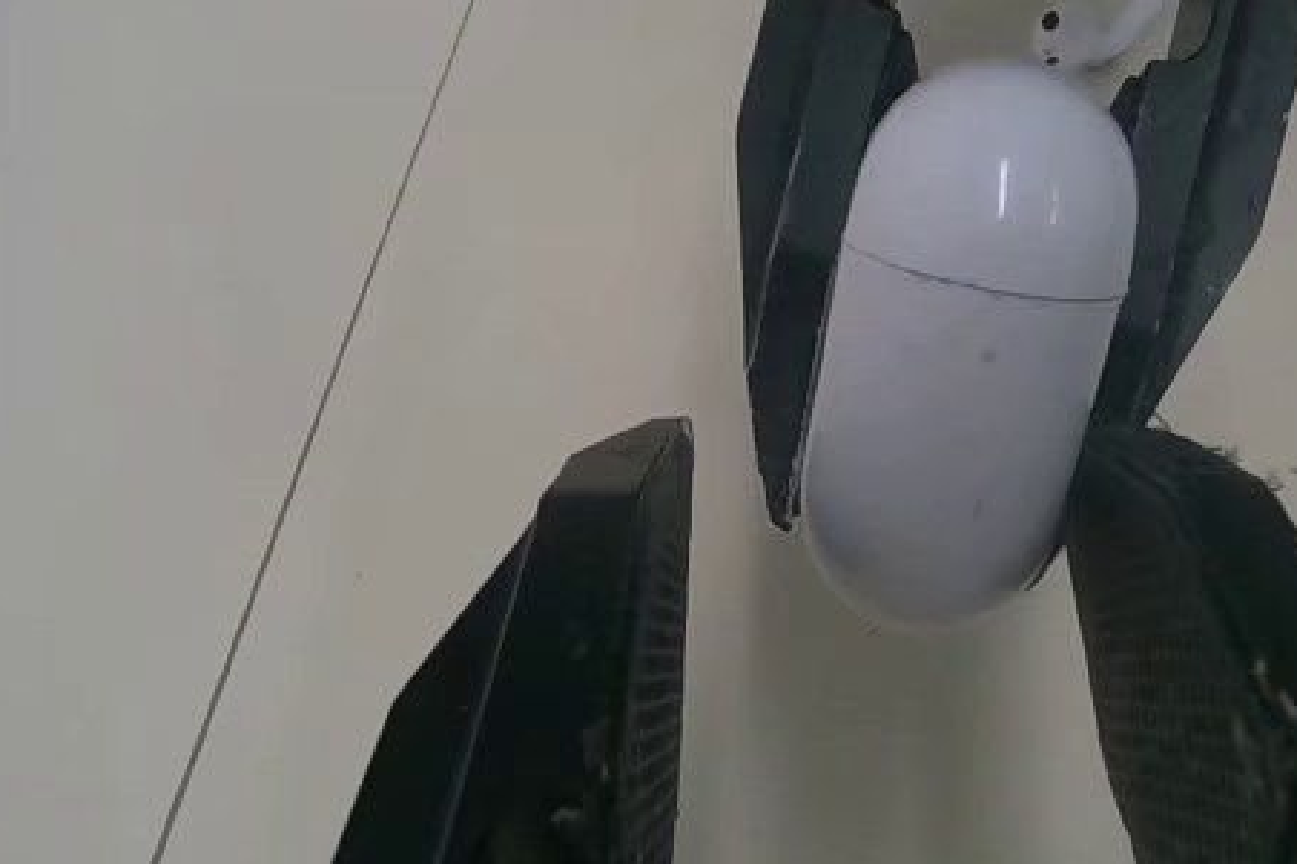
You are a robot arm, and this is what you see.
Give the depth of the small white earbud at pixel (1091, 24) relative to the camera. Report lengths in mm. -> 253 millimeters
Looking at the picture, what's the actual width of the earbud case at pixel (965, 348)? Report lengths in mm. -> 21 millimeters
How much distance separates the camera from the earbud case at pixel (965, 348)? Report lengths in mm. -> 80 millimeters
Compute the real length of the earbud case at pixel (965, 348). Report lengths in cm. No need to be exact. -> 4 centimeters
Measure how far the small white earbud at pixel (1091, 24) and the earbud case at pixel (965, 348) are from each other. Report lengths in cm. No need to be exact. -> 20 centimeters
